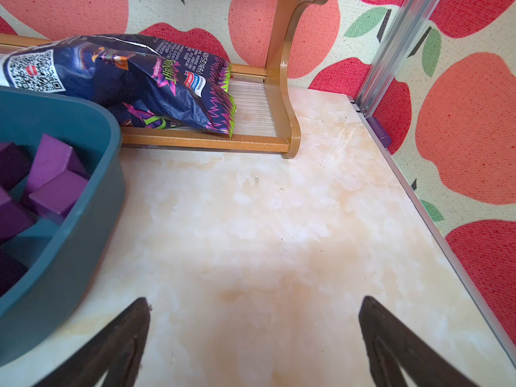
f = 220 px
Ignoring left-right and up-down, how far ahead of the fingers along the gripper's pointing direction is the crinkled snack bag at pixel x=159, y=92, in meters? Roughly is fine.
0.14 m forward.
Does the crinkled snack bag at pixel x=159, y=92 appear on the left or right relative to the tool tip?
Left for the crinkled snack bag at pixel x=159, y=92.
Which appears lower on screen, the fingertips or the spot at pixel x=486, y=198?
The fingertips are lower in the image.
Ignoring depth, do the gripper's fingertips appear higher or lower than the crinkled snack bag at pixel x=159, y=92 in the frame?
The gripper's fingertips are lower in the frame.
